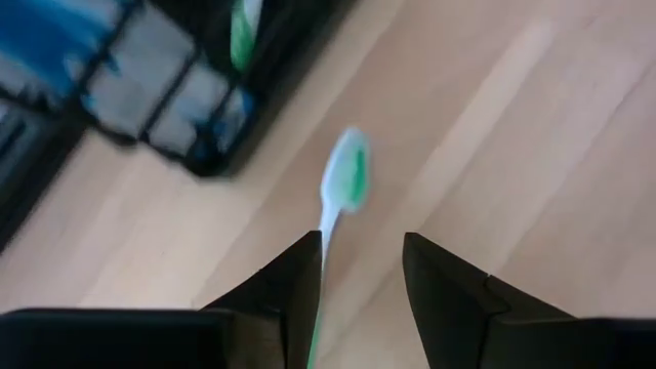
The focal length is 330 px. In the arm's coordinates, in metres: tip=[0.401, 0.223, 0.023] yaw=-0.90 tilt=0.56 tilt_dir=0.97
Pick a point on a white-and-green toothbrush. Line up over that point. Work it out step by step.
White-and-green toothbrush: pixel (345, 178)
Where the gripper would land: (367, 246)
Offset right in the image ~ -0.008 m
Offset up in the image ~ 0.028 m
Image right, in the arm's axes = (cos(yaw), sin(yaw)) = (cos(-0.90), sin(-0.90)) = (0.622, -0.783)
Image up, in the arm's axes = (-sin(yaw), cos(yaw)) = (0.783, 0.622)
Move = offset right * image right + offset up * image up = -0.008 * (0.622, -0.783) + 0.028 * (0.783, 0.622) = (0.017, 0.024) m
Goal = tip + move = (0.401, 0.223) + (0.017, 0.024) = (0.418, 0.247) m
Distance to move = sqrt(0.017**2 + 0.024**2) = 0.029 m
Lined up to begin with (within 0.02 m)? 0.029 >= 0.02, so no
